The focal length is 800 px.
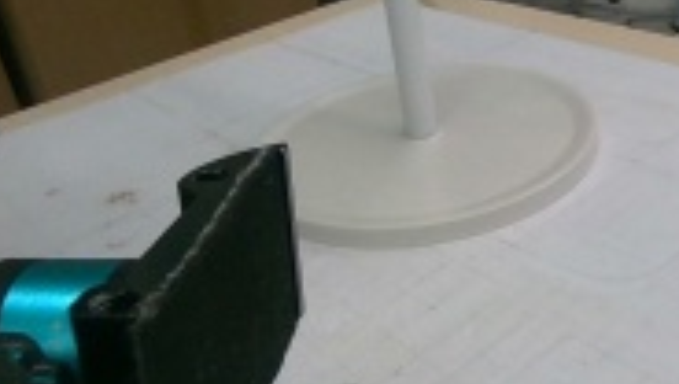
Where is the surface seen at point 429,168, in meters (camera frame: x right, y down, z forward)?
(0.051, -0.013, 0.439)

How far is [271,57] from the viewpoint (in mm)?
685

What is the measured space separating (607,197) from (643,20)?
89.98 inches

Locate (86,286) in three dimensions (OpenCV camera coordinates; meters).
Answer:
(-0.023, 0.009, 0.082)

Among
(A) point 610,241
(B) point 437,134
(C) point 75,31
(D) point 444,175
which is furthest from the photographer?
(C) point 75,31

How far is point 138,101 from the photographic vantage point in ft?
2.116

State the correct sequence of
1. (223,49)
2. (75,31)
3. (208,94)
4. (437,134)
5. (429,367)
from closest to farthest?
(429,367) → (437,134) → (208,94) → (223,49) → (75,31)

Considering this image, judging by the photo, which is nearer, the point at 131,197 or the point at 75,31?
the point at 131,197

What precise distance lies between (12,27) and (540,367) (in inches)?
67.81

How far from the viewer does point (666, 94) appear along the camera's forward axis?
490 mm

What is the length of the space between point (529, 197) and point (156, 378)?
344 millimetres

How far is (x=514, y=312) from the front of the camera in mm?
337

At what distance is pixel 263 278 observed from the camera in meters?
0.095

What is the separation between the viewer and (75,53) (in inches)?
73.78

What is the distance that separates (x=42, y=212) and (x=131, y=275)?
1.510ft

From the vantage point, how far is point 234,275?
0.286 feet

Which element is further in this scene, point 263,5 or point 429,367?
point 263,5

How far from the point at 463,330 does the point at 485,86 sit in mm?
228

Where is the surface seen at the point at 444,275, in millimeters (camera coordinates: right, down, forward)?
(50, 38, 372)

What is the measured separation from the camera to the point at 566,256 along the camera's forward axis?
1.189 feet

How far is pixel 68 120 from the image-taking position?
641 mm

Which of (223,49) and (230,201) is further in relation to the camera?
(223,49)

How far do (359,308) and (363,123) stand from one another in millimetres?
171
